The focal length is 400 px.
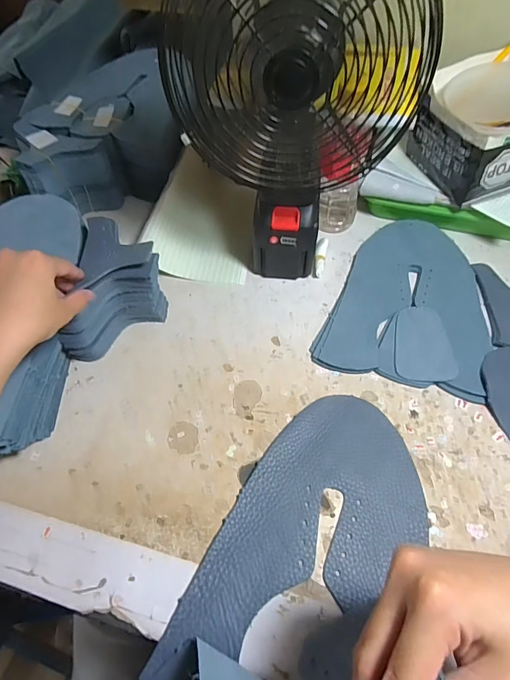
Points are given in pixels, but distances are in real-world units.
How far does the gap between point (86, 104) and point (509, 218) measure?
577mm

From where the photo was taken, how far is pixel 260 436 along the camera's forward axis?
407mm

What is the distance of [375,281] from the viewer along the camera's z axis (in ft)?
1.65

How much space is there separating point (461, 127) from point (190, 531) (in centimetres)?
50.5

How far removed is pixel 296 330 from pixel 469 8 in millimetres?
505

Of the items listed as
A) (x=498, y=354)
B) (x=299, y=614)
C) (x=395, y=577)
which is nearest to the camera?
(x=395, y=577)

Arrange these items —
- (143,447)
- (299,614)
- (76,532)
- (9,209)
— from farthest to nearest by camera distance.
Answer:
(9,209)
(143,447)
(76,532)
(299,614)

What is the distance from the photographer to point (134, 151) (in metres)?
0.53

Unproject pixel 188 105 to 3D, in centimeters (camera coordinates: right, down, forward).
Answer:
(-5.6, -19.9, 34.5)

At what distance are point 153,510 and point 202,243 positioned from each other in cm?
34.0

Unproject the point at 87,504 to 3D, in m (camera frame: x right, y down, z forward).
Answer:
(-0.155, 0.153, 0.371)

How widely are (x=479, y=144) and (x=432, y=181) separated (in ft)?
0.32

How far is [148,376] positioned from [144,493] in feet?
0.41

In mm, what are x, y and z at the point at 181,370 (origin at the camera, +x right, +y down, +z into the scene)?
(-82, 34, 451)

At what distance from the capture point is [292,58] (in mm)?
302

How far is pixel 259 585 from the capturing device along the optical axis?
1.094ft

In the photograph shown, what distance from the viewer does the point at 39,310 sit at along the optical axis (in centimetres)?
31.9

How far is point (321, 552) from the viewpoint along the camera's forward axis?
1.143 ft

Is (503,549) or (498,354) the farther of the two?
(498,354)

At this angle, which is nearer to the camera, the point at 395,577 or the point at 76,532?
the point at 395,577

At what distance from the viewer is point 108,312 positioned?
1.453 ft

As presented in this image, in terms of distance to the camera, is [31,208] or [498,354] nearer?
[498,354]

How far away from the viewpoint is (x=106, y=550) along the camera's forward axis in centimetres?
34.9
